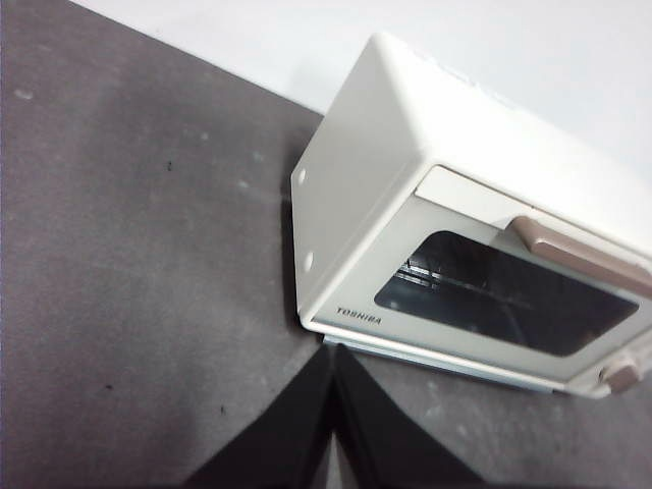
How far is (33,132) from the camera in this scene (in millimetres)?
407

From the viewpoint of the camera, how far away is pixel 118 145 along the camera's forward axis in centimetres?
45.2

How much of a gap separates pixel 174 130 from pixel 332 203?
24.6 cm

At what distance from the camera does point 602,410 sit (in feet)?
1.78

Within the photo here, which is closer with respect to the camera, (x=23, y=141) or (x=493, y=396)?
(x=23, y=141)

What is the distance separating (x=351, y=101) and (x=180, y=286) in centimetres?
21.1

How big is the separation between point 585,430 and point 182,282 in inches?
17.50

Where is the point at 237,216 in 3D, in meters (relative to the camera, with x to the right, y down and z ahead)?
(-0.097, -0.029, 0.466)

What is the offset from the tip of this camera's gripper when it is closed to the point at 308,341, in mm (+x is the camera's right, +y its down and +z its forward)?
(-23, 53, 271)

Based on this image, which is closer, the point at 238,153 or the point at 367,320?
the point at 367,320

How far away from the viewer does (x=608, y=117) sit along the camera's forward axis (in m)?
0.80

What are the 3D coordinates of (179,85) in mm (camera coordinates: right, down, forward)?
(-195, -203, 589)

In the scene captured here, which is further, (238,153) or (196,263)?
(238,153)

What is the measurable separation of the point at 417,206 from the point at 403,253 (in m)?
0.04

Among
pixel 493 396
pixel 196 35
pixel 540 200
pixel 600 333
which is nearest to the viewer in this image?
pixel 540 200

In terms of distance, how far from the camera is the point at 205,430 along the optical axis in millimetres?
299

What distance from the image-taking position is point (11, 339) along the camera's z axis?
0.28 m

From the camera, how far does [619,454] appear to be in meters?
0.50

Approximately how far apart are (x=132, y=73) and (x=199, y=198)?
0.21 m

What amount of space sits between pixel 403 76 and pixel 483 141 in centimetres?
7.6

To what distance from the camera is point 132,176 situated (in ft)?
1.41

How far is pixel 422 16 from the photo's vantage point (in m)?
0.66

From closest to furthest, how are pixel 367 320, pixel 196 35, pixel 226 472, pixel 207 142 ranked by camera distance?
pixel 226 472 < pixel 367 320 < pixel 207 142 < pixel 196 35

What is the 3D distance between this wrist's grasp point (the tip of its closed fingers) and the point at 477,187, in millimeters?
191

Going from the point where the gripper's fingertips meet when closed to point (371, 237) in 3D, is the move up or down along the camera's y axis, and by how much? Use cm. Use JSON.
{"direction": "up", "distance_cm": 3.5}

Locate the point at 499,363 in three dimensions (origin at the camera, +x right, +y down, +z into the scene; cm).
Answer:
(15.6, 11.1, 43.6)

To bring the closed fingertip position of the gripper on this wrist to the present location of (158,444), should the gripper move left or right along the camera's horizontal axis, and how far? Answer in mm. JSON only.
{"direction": "left", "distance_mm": 106}
